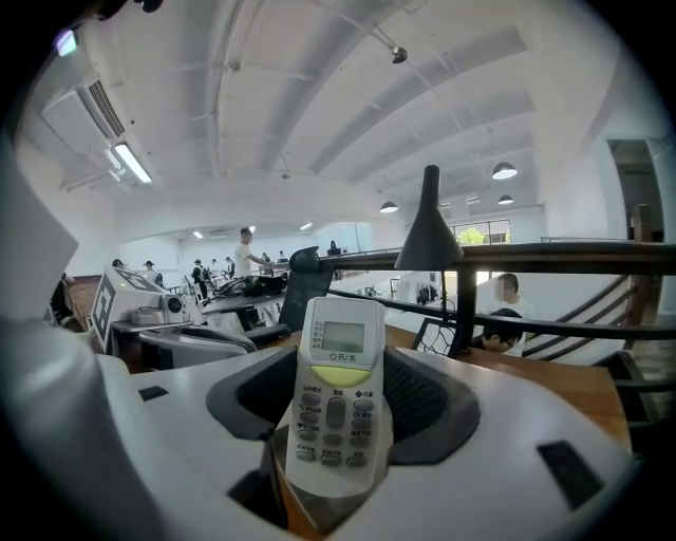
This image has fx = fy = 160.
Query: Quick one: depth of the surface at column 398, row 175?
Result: 434.0 cm
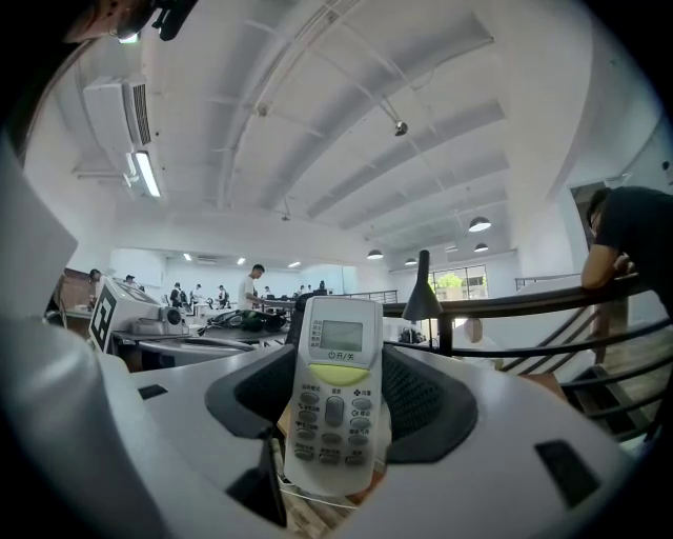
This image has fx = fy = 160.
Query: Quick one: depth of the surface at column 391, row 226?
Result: 528.9 cm
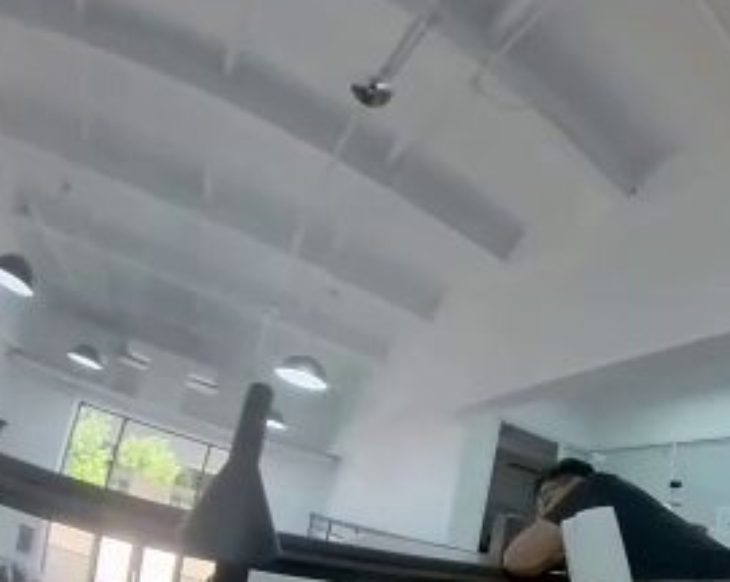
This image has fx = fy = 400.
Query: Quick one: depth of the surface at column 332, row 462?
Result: 590.3 cm
